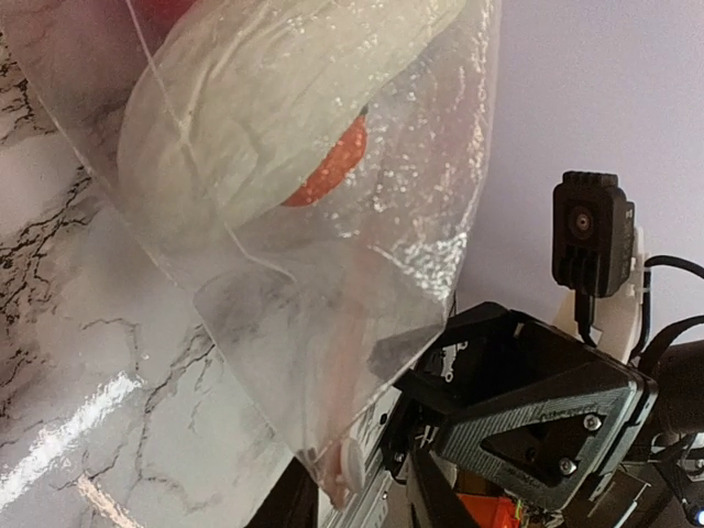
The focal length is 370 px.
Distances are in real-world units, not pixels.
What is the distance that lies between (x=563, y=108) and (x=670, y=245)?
249mm

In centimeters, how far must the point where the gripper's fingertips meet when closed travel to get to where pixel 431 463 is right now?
2.2

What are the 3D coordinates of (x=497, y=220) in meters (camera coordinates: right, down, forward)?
(0.198, -0.073, 0.501)

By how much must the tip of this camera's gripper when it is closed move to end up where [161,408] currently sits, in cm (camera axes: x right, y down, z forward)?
(-8.2, 0.3, 3.8)

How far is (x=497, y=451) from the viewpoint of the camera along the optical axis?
0.117m

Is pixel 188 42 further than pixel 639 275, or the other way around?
pixel 639 275

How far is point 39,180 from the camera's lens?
84mm

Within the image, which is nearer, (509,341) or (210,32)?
(210,32)

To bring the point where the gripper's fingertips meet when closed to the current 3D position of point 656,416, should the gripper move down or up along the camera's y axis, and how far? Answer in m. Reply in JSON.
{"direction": "down", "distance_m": 0.031}

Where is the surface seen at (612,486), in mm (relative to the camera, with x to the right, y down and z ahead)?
(550, 466, 583)

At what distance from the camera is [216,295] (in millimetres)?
149

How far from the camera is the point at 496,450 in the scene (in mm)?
117

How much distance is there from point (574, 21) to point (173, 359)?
1.723 feet

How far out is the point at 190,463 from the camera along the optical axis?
0.142 meters

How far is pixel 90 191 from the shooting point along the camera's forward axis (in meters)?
0.102

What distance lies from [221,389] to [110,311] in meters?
0.070

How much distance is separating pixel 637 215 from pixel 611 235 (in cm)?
39.5

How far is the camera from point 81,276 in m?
0.102

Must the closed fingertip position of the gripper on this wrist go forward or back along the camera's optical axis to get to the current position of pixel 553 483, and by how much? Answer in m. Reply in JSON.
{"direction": "forward", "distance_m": 0.025}

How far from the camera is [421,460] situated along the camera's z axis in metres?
0.083

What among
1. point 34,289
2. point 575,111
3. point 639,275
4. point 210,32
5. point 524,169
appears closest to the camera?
point 210,32

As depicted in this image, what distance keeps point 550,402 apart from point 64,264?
6.65 inches

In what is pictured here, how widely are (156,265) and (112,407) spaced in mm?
57

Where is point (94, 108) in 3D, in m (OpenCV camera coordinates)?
(-0.092, -0.057, 0.098)

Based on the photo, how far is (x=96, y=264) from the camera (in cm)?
10.7

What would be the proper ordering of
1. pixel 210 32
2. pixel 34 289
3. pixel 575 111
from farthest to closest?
pixel 575 111
pixel 34 289
pixel 210 32

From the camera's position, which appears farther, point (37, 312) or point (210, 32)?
point (37, 312)
